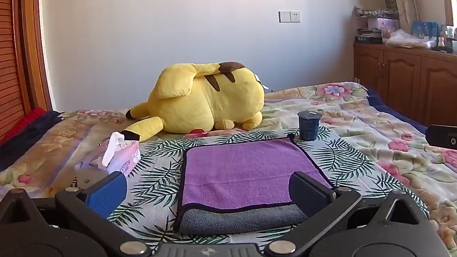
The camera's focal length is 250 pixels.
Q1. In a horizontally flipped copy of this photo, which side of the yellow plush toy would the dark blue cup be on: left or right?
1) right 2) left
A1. 2

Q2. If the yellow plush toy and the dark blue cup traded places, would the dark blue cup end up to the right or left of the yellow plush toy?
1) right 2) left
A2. 2

